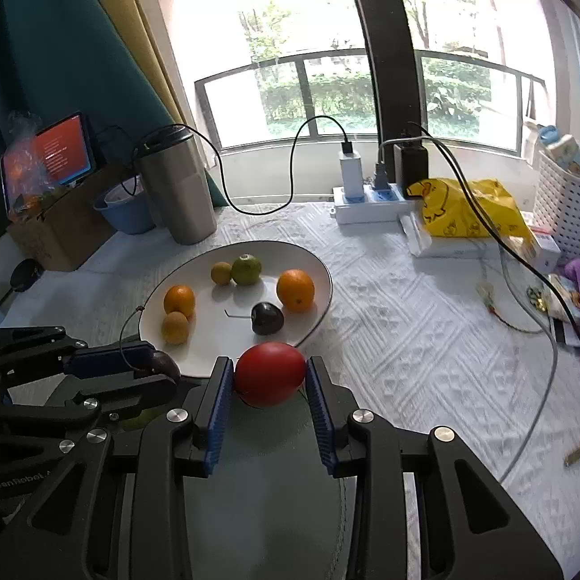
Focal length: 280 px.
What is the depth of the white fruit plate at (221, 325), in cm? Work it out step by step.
True size ≈ 17.6 cm
Opposite edges: (140, 337), (329, 272)
Apparent size = √((329 − 140)² + (337 − 272)²) = 200 px
Depth = focal length × true size / apparent size = 280 × 17.6 / 200 = 24.6 cm
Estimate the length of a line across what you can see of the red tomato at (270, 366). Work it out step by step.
True size ≈ 2.9 cm
Opposite edges: (270, 342), (270, 406)
Apparent size = 406 − 342 = 64 px
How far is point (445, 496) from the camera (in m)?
0.041
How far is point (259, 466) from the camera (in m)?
0.151
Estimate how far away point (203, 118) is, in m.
1.728
